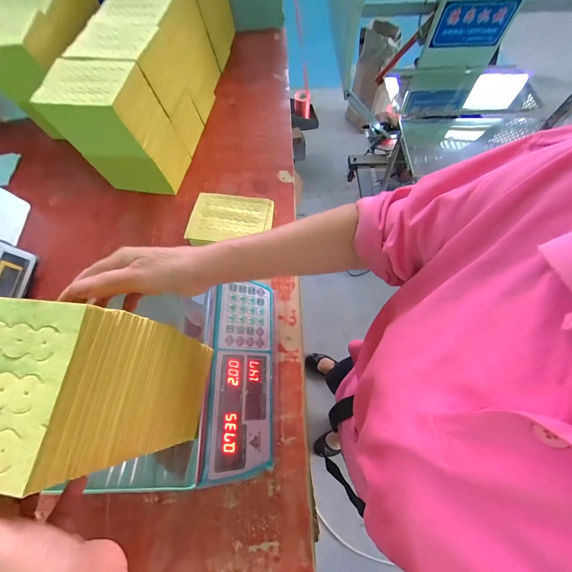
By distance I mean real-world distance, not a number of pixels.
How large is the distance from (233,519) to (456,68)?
5.094ft

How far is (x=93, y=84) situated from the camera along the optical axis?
453 millimetres

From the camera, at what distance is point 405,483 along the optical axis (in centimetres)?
20.4

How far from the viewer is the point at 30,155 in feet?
2.260

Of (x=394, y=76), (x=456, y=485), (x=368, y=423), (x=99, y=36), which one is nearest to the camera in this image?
(x=456, y=485)

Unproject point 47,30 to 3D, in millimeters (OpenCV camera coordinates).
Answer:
(-502, -538, 543)

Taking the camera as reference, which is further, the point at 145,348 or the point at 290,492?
the point at 290,492

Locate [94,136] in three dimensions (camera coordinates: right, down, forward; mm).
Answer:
(-363, -283, 490)

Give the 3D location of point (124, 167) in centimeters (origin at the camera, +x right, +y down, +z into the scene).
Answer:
(-34.6, -25.5, 55.4)

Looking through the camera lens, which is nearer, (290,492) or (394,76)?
(290,492)

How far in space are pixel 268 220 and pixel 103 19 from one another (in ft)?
1.700

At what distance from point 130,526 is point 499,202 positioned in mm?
593

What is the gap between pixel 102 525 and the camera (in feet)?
1.198

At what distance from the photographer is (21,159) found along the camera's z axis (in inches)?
27.13

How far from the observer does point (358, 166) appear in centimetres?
156.9

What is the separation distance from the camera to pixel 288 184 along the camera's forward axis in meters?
0.618

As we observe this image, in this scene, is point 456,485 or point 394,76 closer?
point 456,485

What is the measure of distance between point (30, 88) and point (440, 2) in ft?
4.145

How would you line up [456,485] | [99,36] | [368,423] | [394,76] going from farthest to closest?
[394,76]
[99,36]
[368,423]
[456,485]

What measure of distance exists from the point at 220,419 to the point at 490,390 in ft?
1.057

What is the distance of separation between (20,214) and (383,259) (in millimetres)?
785

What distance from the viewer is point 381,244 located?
1.029 ft

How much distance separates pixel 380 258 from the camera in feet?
1.084
